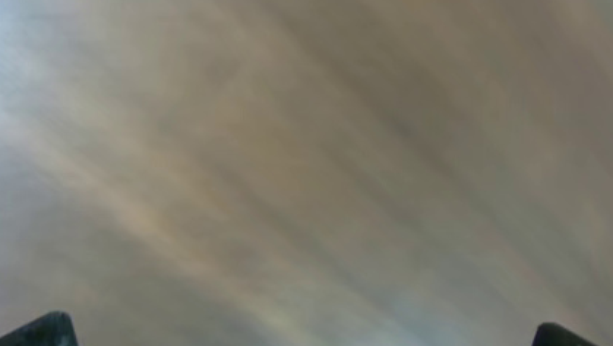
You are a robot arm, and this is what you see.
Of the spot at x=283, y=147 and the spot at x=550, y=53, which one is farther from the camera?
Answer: spot at x=550, y=53
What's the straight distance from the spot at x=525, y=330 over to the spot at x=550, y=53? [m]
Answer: 0.224
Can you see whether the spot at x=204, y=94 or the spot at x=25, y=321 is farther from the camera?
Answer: spot at x=204, y=94
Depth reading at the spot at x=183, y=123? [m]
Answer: 0.234
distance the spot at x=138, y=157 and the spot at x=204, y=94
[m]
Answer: 0.045
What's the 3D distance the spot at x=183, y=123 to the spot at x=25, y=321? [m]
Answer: 0.110
